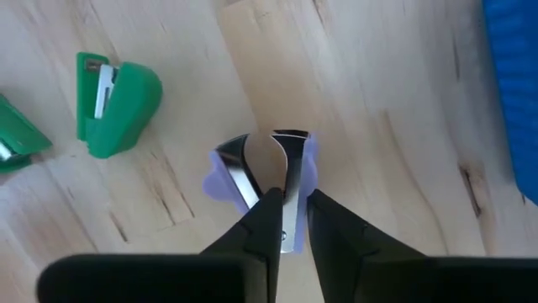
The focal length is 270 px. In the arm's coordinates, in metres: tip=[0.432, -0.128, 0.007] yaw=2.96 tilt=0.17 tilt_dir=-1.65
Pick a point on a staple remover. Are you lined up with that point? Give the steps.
Staple remover: at (292, 172)
Spot straight below the gripper: (296, 198)
Offset right in the picture ~ -0.002 m
Offset up in the picture ~ 0.010 m
Picture right, in the arm's axes = (cos(yaw), sin(yaw)) = (cos(2.96), sin(2.96)) = (-0.984, 0.181)
Picture up, in the arm's axes = (-sin(yaw), cos(yaw)) = (-0.181, -0.984)
Move = offset right * picture right + offset up * picture up = -0.002 * (-0.984, 0.181) + 0.010 * (-0.181, -0.984) = (0.000, -0.010) m
Target = tip + move = (0.432, -0.128) + (0.000, -0.010) = (0.432, -0.138) m
Length of the move = sqrt(0.000**2 + (-0.010)**2) = 0.010 m
Lined up (within 0.02 m)? 0.010 < 0.02, so yes
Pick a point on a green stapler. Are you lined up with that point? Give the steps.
Green stapler: at (117, 103)
Spot straight below the gripper: (296, 198)
Offset right in the picture ~ -0.068 m
Offset up in the picture ~ 0.037 m
Picture right, in the arm's axes = (cos(yaw), sin(yaw)) = (cos(2.96), sin(2.96)) = (-0.984, 0.181)
Picture up, in the arm's axes = (-sin(yaw), cos(yaw)) = (-0.181, -0.984)
Move = offset right * picture right + offset up * picture up = -0.068 * (-0.984, 0.181) + 0.037 * (-0.181, -0.984) = (0.060, -0.049) m
Target = tip + move = (0.432, -0.128) + (0.060, -0.049) = (0.492, -0.177) m
Length of the move = sqrt(0.060**2 + (-0.049)**2) = 0.077 m
Lined up (within 0.02 m)? 0.077 >= 0.02, so no
